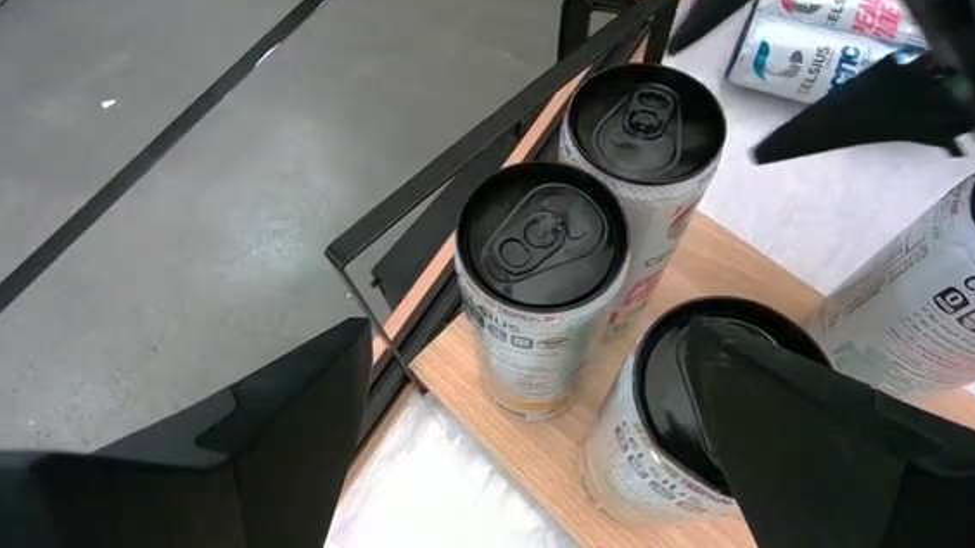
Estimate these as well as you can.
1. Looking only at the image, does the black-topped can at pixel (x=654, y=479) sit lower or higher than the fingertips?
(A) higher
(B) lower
B
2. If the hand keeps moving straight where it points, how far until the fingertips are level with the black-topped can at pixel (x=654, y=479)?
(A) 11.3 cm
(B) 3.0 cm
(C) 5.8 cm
B
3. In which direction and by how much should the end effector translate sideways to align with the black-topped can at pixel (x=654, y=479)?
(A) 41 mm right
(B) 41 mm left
A
